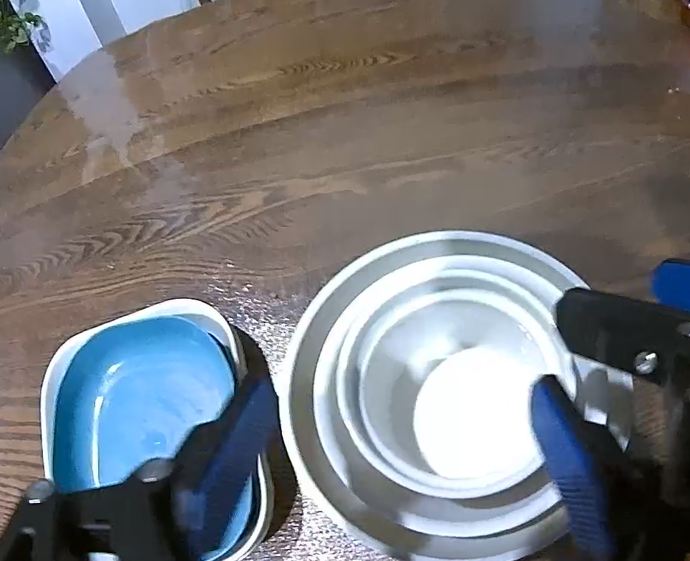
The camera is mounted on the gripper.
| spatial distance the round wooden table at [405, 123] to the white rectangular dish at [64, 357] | 11.5 inches |
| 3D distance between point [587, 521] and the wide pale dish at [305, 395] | 4.9 inches |
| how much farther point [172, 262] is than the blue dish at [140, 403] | 2.4 inches |
